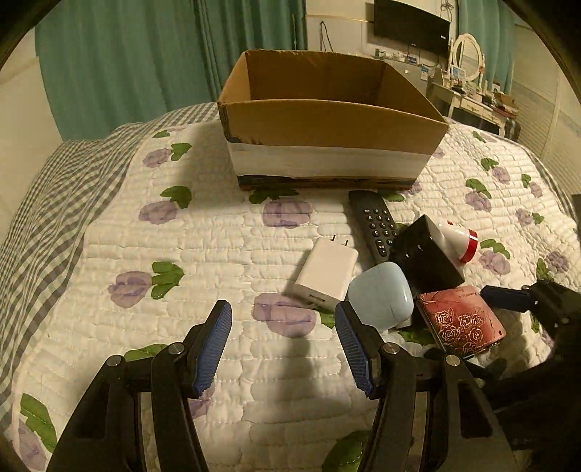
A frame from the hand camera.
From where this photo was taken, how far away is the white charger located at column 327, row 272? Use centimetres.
17cm
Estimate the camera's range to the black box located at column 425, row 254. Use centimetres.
15cm
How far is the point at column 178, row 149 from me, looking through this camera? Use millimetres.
278mm
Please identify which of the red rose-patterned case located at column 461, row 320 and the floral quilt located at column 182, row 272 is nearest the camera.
The red rose-patterned case
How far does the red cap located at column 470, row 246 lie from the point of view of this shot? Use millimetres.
168mm
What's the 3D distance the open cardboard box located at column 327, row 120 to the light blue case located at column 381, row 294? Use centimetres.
14cm
